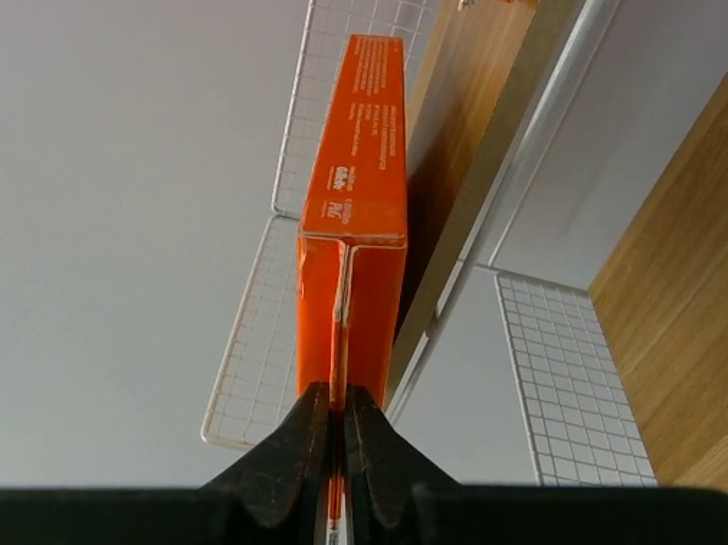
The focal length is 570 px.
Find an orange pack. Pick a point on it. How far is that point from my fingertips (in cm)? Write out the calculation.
Where the fingertips would meet: at (328, 388), depth ≈ 14.9 cm
Orange pack: at (353, 222), depth ≈ 12.3 cm
Forward = object depth - fingertip depth = 12.3 - 14.9 = -2.6 cm
Right of the fingertips ≈ 0.6 cm
Down from the fingertips ≈ -3.9 cm
Straight-line distance = √(forward² + right² + down²) = √((-2.6)² + 0.6² + (-3.9)²) = 4.7 cm
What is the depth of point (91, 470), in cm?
62.8
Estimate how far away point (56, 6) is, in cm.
32.4
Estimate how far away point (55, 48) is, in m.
0.339
